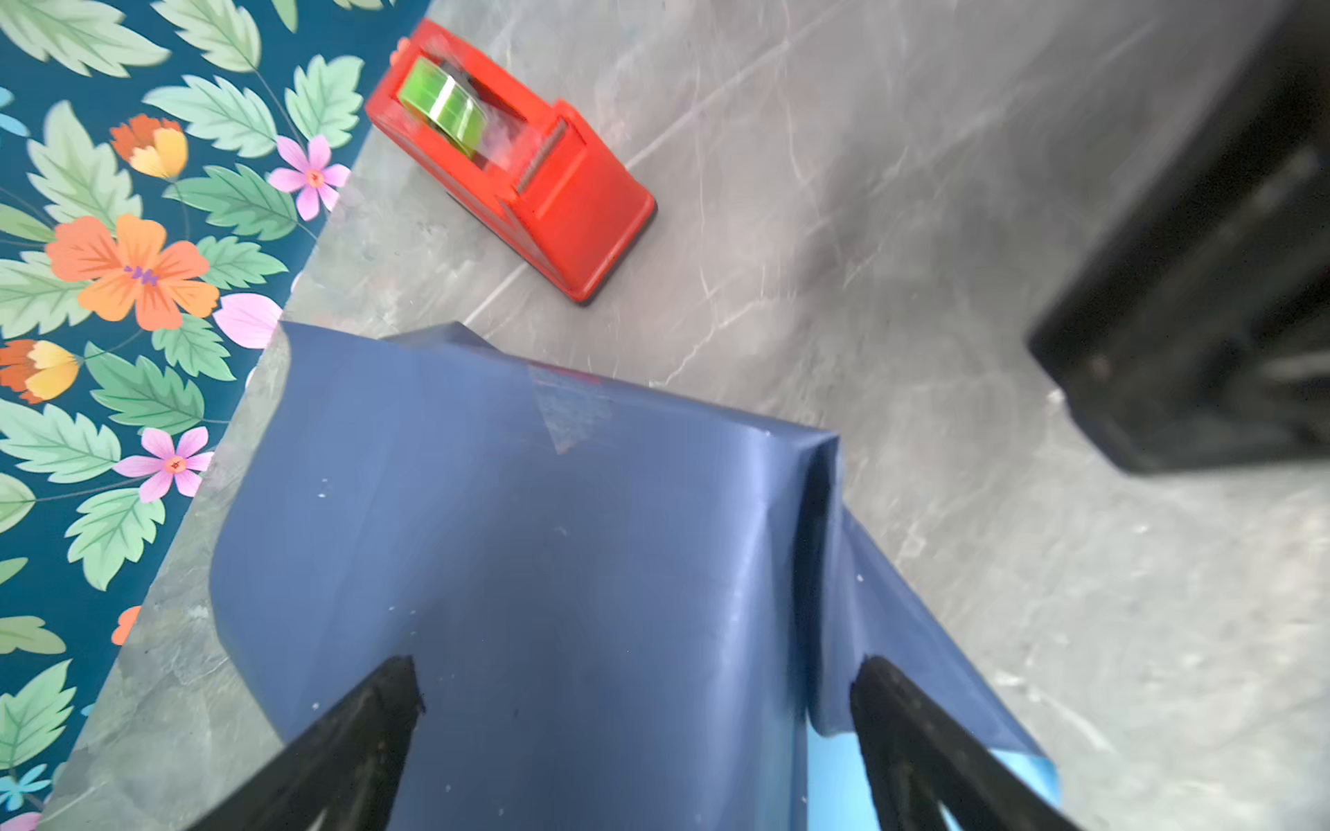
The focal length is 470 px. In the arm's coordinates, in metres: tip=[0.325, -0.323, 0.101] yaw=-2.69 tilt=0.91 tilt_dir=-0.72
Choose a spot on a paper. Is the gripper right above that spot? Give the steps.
Paper: pixel (538, 576)
Where the gripper would land: (653, 682)
Offset right in the picture ≈ -0.031 m
Offset up in the picture ≈ 0.022 m
Picture right, in the arm's axes = (cos(yaw), sin(yaw)) = (cos(-2.69), sin(-2.69)) = (-0.900, -0.436)
Picture up, in the arm's axes = (-sin(yaw), cos(yaw)) = (0.436, -0.900)
Move = offset right × picture right + offset up × picture up = -0.031 × (-0.900, -0.436) + 0.022 × (0.436, -0.900) = (0.037, -0.006) m
New position = tip + move = (0.325, -0.323) + (0.037, -0.006) = (0.362, -0.329) m
Length of the move = √(0.037² + (-0.006)²) = 0.037 m
Lined up (within 0.02 m)? 0.037 ≥ 0.02, so no
